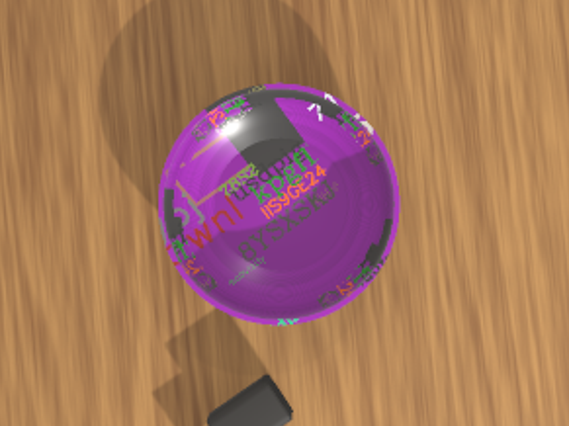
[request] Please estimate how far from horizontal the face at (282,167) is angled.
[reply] About 0°
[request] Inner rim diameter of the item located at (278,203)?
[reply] About 10.4 cm
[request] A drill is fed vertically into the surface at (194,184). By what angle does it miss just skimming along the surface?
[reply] About 55°
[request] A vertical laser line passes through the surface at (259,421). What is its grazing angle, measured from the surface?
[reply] About 89°
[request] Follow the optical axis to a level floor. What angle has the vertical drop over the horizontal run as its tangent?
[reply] About 88°
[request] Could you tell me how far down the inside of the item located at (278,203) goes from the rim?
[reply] About 2.2 cm
